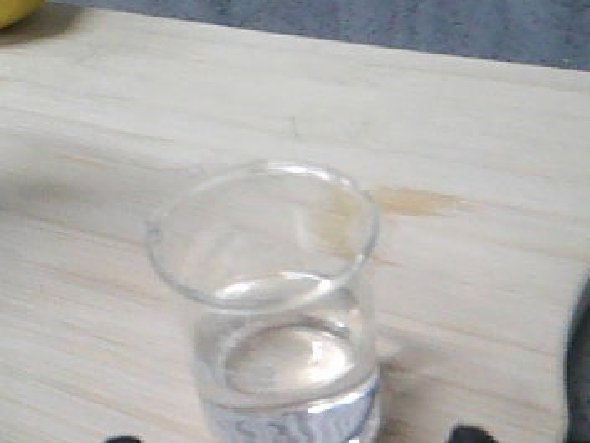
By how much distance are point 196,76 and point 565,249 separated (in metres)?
0.18

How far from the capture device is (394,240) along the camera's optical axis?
0.838ft

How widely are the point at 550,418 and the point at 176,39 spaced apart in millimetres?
264

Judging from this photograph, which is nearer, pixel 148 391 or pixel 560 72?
pixel 148 391

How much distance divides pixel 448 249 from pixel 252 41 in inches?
6.88

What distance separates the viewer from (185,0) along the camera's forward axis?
47.2 centimetres

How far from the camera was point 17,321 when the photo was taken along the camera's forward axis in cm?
24.3

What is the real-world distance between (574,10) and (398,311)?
0.824 feet

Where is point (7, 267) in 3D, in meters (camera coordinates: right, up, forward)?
(-0.092, -0.015, 0.264)

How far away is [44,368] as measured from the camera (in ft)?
0.74

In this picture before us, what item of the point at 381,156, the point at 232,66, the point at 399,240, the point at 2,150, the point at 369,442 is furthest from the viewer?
the point at 232,66

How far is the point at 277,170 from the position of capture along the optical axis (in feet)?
0.64

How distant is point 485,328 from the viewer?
0.726 ft

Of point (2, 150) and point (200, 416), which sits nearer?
point (200, 416)

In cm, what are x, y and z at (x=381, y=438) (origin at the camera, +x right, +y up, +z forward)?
(2.1, -5.2, 19.5)

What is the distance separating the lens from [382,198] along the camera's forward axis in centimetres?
27.4

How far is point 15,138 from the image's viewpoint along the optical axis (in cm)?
33.1
